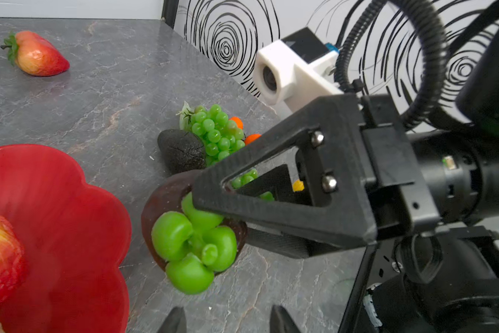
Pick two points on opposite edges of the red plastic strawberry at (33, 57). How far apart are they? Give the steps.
True span: about 5.4 cm
Opposite edges: (23, 71), (47, 40)
Span in the image = sqrt((47 - 23)^2 + (71 - 40)^2) = 39 px
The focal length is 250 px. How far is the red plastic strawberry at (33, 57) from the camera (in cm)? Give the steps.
Distance = focal length * true span / span in the image = 250 * 5.4 / 39 = 34.6 cm
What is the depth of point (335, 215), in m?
0.107
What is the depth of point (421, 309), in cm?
26.8
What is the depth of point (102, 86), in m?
0.427
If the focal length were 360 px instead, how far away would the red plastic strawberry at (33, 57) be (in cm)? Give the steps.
Distance = focal length * true span / span in the image = 360 * 5.4 / 39 = 49.8 cm
